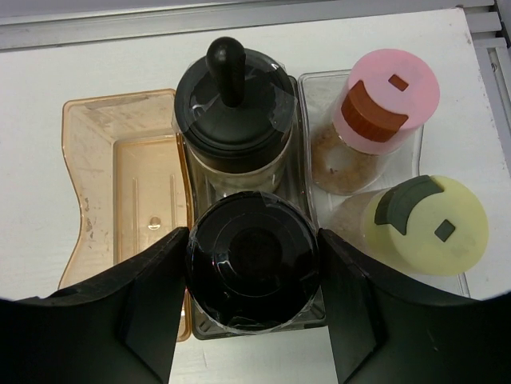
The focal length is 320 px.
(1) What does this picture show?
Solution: A gripper's dark fingers are around a black-topped container, with other lidded jars and plastic trays on a white surface.
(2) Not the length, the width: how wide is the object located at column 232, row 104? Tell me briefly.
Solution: It's about 0.014 m across.
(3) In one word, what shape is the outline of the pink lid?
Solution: Round
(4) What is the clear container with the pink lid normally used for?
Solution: Storing and dispensing seasoning
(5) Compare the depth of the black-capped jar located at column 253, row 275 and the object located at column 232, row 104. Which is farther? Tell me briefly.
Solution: That's the object located at column 232, row 104.
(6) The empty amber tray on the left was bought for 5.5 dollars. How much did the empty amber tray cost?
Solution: The empty amber tray cost 5.5 dollars.
